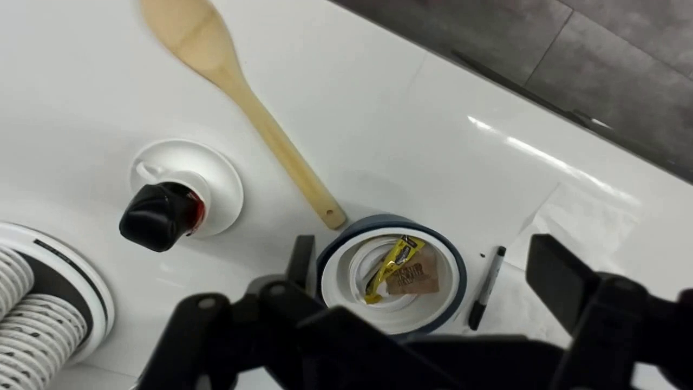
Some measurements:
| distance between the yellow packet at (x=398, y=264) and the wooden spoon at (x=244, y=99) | 25 cm. |
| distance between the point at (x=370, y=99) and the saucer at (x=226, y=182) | 18 cm. |
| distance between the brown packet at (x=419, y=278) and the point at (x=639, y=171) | 27 cm. |
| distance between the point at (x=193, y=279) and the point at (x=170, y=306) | 6 cm. |
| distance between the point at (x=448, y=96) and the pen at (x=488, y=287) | 25 cm. |
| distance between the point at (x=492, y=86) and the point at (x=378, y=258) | 23 cm. |
